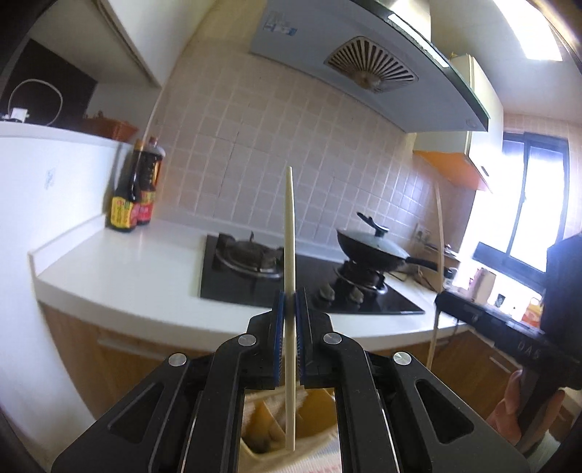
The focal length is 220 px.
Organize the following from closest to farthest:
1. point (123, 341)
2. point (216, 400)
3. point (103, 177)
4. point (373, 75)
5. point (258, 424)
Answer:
point (216, 400), point (258, 424), point (123, 341), point (103, 177), point (373, 75)

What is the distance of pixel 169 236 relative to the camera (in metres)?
0.636

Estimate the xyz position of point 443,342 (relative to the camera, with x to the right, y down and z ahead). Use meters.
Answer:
(0.578, 0.382, 0.643)

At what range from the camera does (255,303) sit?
0.443m

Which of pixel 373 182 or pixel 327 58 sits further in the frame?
pixel 373 182

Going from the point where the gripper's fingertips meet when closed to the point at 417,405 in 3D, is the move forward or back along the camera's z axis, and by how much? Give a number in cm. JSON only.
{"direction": "back", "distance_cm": 8.6}

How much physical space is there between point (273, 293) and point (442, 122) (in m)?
0.983

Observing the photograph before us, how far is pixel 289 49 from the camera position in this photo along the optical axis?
24.68 inches

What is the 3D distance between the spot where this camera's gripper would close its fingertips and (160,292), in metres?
0.335

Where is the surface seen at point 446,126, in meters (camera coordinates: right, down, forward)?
(0.695, -0.516, 0.724)

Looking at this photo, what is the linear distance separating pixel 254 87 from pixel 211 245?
0.636 meters

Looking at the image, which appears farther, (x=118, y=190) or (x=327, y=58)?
(x=327, y=58)

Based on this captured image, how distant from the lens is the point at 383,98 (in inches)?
31.92

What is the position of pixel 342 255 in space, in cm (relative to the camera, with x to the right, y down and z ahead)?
(24.4, 7.0, 106.2)

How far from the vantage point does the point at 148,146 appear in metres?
0.567

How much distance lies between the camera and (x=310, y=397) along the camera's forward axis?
0.254 metres

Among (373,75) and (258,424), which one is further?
(373,75)

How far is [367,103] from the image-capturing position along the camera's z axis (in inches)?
34.26

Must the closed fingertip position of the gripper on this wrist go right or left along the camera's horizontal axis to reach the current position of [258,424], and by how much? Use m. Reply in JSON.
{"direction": "left", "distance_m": 0.038}

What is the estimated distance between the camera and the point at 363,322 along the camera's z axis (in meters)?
0.508

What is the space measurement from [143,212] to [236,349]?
2.340 ft

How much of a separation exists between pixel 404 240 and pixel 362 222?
36.0 cm

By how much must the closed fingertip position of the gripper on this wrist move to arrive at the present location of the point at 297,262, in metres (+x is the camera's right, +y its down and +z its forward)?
(0.021, 0.041, 0.664)

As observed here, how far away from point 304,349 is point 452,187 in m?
1.687

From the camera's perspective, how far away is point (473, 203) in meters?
1.119

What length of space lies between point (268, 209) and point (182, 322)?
66.3 centimetres

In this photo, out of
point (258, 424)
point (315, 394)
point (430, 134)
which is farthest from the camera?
point (430, 134)
